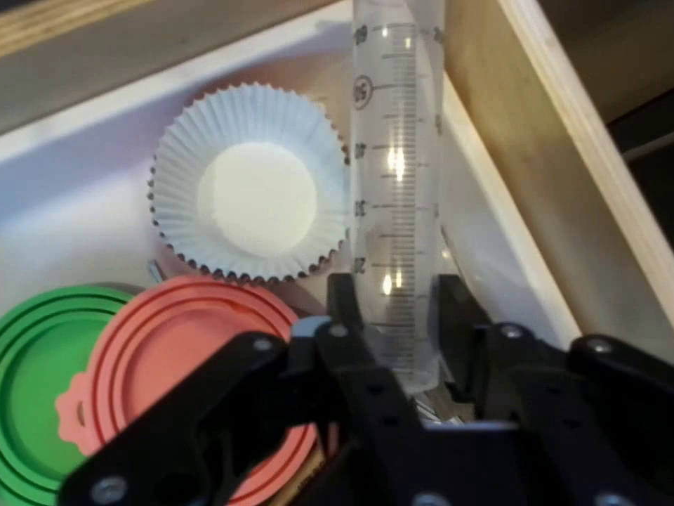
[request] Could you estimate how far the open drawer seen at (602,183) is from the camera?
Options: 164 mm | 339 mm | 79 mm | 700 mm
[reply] 164 mm
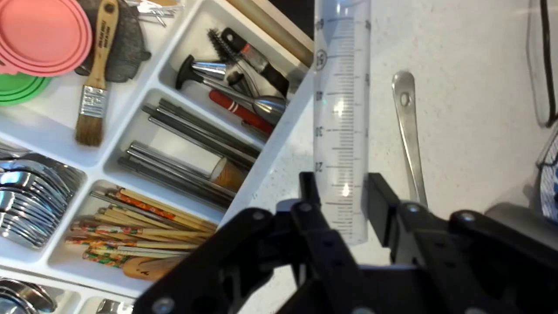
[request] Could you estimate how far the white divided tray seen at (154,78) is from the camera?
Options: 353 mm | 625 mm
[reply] 353 mm
